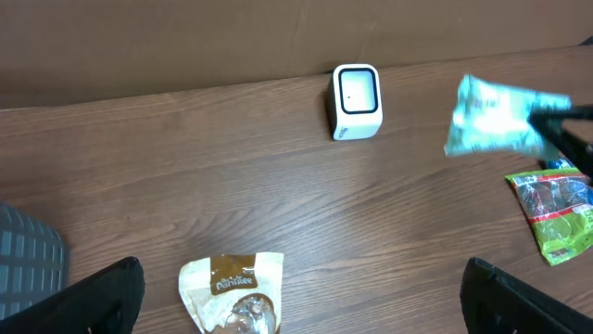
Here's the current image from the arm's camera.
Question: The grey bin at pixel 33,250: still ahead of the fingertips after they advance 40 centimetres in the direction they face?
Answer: No

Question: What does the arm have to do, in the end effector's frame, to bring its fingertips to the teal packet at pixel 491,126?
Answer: 21.5 centimetres right / 3.3 centimetres down / 24.9 centimetres forward

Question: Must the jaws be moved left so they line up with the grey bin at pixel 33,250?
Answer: Yes

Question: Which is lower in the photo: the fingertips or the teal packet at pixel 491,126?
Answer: The fingertips

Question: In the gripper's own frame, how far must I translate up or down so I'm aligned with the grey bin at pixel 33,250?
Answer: 17.5 centimetres down

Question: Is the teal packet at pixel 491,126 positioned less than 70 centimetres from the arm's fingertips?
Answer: Yes

